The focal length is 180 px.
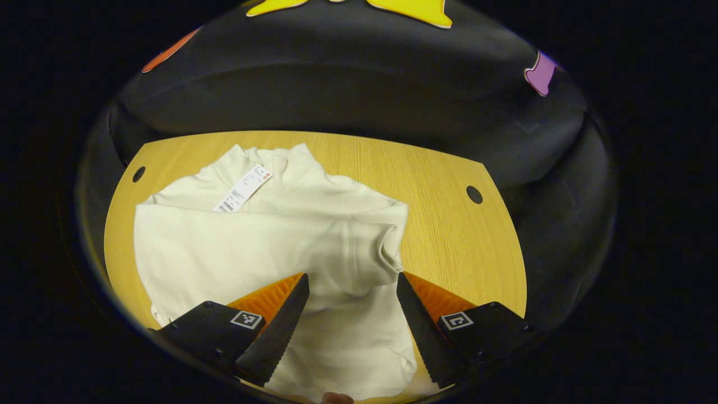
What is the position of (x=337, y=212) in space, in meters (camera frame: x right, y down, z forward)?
(-0.031, 0.010, 0.271)

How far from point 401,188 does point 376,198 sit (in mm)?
76

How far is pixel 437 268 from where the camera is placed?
0.272 metres

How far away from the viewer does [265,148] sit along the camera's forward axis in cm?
31.0

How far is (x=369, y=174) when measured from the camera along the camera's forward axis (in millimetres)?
347

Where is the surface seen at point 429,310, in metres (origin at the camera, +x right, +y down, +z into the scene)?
(0.044, 0.072, 0.086)

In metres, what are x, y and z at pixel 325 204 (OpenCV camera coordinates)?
(-0.051, -0.003, 0.273)

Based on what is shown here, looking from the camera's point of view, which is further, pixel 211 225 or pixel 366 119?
pixel 366 119

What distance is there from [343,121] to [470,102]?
0.918 ft

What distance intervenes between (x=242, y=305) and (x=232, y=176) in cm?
28.7

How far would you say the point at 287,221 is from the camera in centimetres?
23.3

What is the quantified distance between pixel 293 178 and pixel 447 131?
35.3 centimetres

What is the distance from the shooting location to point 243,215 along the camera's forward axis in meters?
0.228

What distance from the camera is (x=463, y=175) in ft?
1.362

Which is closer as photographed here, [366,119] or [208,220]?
[208,220]

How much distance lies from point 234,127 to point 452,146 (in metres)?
0.520

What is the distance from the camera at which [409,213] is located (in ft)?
1.047

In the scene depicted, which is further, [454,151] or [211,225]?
[454,151]

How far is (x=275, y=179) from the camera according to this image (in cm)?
28.0

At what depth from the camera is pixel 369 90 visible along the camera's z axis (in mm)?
258
